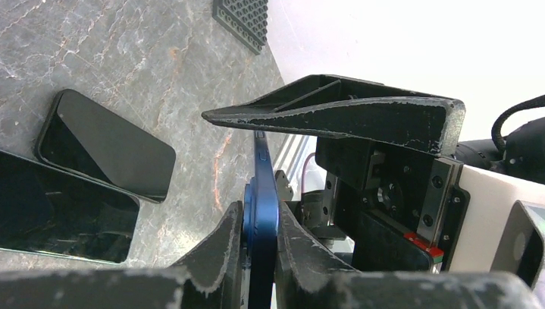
depth of point column 55, row 199 relative to point column 259, row 269, how much more
Give it in cm. Answer in a sentence. Point column 55, row 199 is farther by 17.5 centimeters.
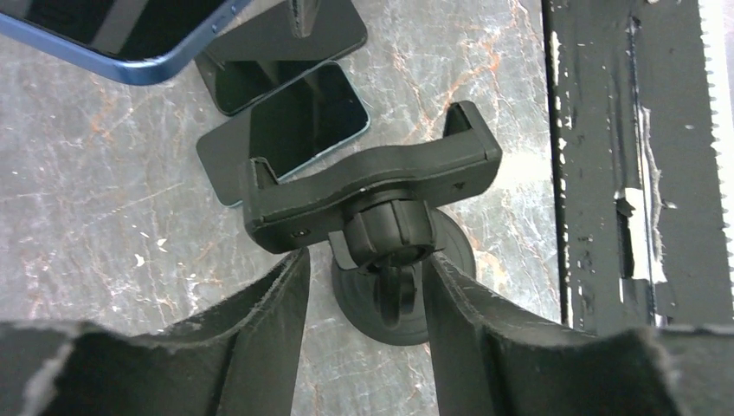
depth of point column 646, row 75 relative to point column 251, row 356, how much more
Give it in cm. Answer in a sentence. Point column 646, row 75 is farther by 22.3 centimeters.
